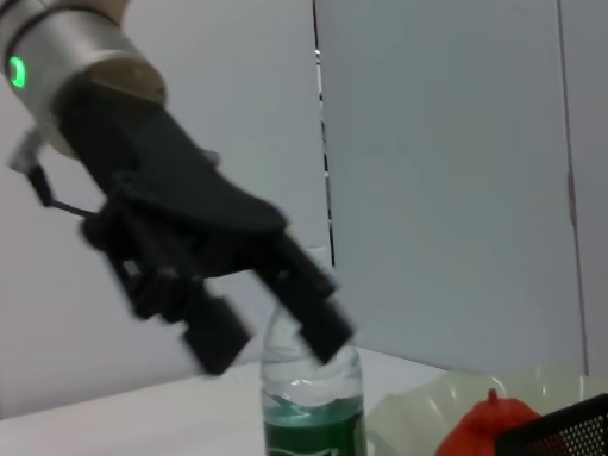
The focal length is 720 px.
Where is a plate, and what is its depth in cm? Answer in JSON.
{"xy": [409, 413], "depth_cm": 51.7}
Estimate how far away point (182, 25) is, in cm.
88.5
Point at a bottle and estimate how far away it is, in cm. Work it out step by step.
Position in the image: (311, 413)
Edges: (262, 383), (362, 383)
Size in the image = 362 - 262 = 100 px
Physical size ≈ 5.7 cm
Depth = focal length × physical size / size in the image = 720 × 5.7 / 100 = 41.0 cm
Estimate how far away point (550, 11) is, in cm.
65.6
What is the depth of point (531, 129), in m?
0.682
